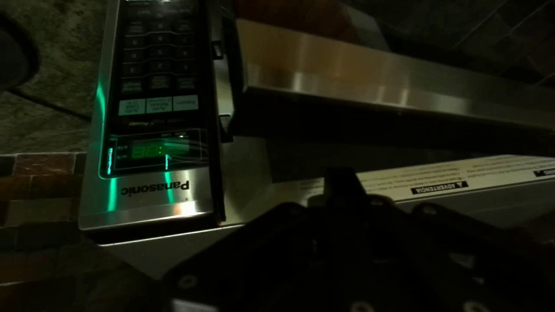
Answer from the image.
closer to camera: the spot at pixel column 104, row 216 or the spot at pixel column 55, row 135?
Answer:
The spot at pixel column 104, row 216.
What's the as-the-crow-flies distance from the green display at column 149, row 150 to the spot at pixel column 128, row 183?
Answer:
1.1 in.
Depth estimate for the green display at column 149, row 150, please.
Answer:
9.4 in.
Which has more distance from the camera: the spot at pixel column 158, row 176 or the spot at pixel column 71, row 296?
Answer:
The spot at pixel column 71, row 296.
